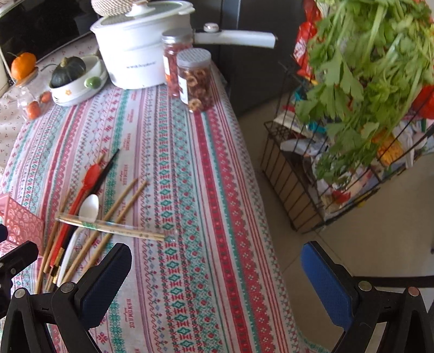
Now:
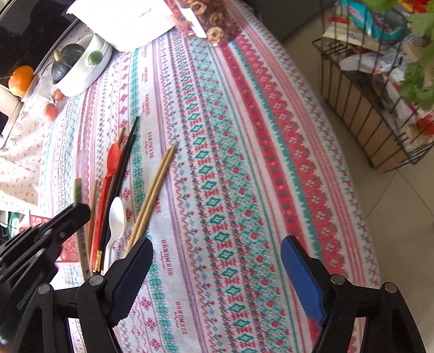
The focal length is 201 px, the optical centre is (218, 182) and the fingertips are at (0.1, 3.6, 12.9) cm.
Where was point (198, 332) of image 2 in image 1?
[144, 325]
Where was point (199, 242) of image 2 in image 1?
[153, 253]
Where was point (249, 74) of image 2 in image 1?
[210, 142]
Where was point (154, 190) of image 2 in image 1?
[123, 210]
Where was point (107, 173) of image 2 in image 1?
[83, 186]
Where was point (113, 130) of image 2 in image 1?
[93, 152]
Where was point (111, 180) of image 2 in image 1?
[85, 193]
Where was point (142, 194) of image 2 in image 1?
[111, 210]
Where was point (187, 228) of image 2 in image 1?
[144, 242]
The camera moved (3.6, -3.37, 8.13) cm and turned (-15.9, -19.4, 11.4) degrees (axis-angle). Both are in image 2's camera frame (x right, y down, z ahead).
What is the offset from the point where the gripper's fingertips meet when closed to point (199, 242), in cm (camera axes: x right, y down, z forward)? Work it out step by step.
Match in image 1: (153, 253)
Lens distortion: too large to triangulate
Depth ≈ 20.1 cm
Right of the camera = (x - centre x) × depth / focal length = (199 - 218) × 20.1 / 201 = -1.9 cm
Down from the camera = (y - centre y) × depth / focal length = (242 - 182) × 20.1 / 201 = 6.0 cm
From the fingertips = (right, down, depth) - fingertips = (-1.9, 6.0, 20.1) - (0.1, 3.6, 12.9) = (-2.0, 2.4, 7.2) cm
Would closing now pinch that exact spot? no
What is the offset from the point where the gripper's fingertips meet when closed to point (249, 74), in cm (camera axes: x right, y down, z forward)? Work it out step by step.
Match in image 1: (210, 142)
Lens distortion: too large to triangulate
Depth ≈ 22.5 cm
Right of the camera ≈ 4.0 cm
Down from the camera ≈ -13.6 cm
From the fingertips = (right, down, depth) - fingertips = (4.0, -13.6, 22.5) - (0.1, 3.6, 12.9) = (3.9, -17.2, 9.6) cm
Would closing now pinch that exact spot? no
